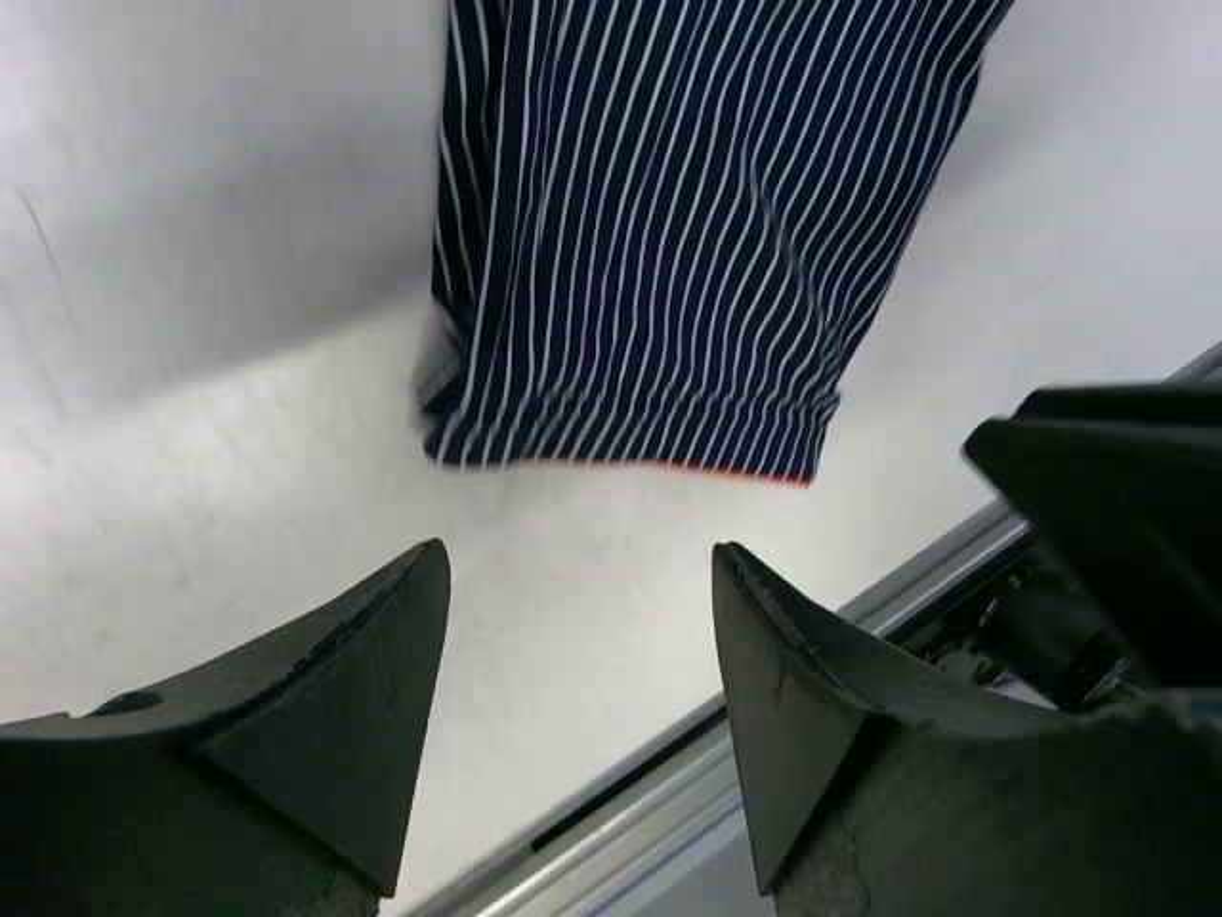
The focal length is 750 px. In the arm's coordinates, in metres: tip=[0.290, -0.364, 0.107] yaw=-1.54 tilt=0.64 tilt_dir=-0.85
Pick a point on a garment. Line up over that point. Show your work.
Garment: at (684, 182)
Where the gripper would land: (450, 398)
Offset right in the image: about 0.076 m
Offset up in the image: about 0.054 m
Image right, in the arm's axes = (cos(yaw), sin(yaw)) = (cos(-1.54), sin(-1.54)) = (0.031, -1.000)
Image up, in the arm's axes = (-sin(yaw), cos(yaw)) = (1.000, 0.031)
Move = offset right * image right + offset up * image up = 0.076 * (0.031, -1.000) + 0.054 * (1.000, 0.031) = (0.056, -0.074) m
New position = tip + move = (0.290, -0.364) + (0.056, -0.074) = (0.346, -0.438) m
Distance to move = sqrt(0.056^2 + (-0.074)^2) = 0.093 m
Lined up to begin with (within 0.02 m)? 0.093 >= 0.02, so no
